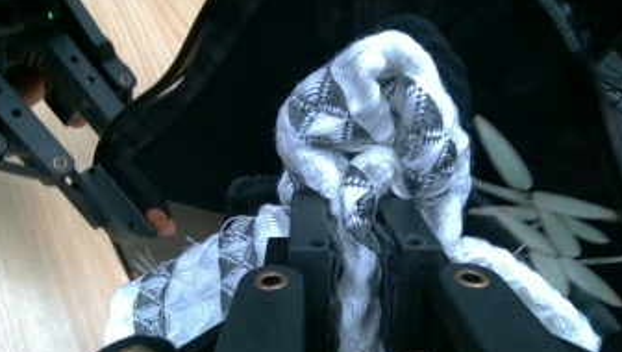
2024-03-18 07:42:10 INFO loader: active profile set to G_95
(1) Which lies at the greater depth: the spot at pixel (184, 4) or the spot at pixel (417, 152)?
Solution: the spot at pixel (184, 4)
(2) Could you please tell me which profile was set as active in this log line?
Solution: G_95
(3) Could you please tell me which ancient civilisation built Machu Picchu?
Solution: The Inca
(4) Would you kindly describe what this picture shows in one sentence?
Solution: A black gripper is holding a bunched-up white and grey patterned fabric over a dark surface, with pale leaf shapes to the right and another black mechanical device at the upper left, near a light wooden surface.
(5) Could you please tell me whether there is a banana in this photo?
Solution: No, there is no banana in the photo.
(6) Pick the farther one: the spot at pixel (478, 288) or the spot at pixel (352, 184).
Solution: the spot at pixel (352, 184)
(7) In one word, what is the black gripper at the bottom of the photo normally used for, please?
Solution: Grasping
